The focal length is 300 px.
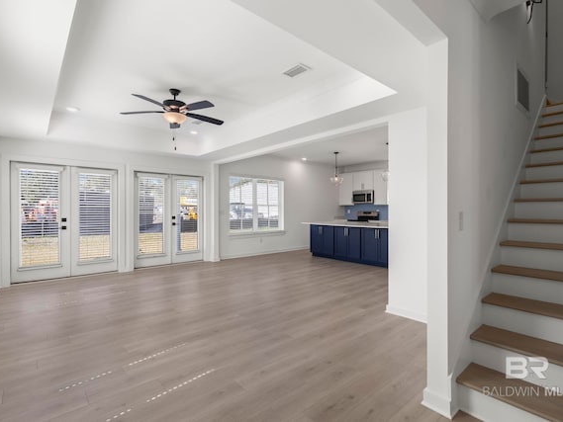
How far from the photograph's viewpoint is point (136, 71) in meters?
3.55

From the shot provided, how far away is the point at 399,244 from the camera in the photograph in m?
3.78

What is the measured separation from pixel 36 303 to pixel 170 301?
71.9 inches

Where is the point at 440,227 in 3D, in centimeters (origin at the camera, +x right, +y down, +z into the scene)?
(101, 11, 189)

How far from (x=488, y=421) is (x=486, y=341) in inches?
18.0

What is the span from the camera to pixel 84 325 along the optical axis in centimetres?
345

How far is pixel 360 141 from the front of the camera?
6723 mm

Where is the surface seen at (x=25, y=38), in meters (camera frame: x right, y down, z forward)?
(-1.85, -1.25, 2.22)

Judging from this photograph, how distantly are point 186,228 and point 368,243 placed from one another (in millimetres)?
4318

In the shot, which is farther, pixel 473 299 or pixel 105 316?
pixel 105 316

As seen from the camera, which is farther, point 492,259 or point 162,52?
point 162,52

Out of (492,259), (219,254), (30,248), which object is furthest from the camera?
(219,254)

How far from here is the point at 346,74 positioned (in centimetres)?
351

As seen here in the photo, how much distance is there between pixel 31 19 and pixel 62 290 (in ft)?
14.1

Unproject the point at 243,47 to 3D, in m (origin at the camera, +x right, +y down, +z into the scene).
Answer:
(-0.38, -1.66, 3.07)

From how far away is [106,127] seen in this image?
5632mm

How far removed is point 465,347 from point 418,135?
2439 millimetres

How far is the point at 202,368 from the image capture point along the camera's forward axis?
249 cm

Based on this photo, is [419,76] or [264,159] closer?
[419,76]

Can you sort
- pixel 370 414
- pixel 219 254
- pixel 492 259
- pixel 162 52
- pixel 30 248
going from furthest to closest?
pixel 219 254
pixel 30 248
pixel 162 52
pixel 492 259
pixel 370 414

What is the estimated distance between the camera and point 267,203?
8870 millimetres

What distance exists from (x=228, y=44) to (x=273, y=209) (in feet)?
20.4

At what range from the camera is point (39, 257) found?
551 cm
